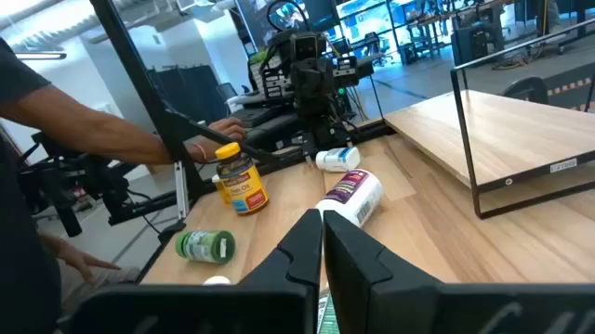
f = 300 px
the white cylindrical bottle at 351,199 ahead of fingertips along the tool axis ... 25.5 centimeters.
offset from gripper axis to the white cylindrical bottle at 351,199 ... Right 6.2 centimeters, then down 11.8 centimeters.
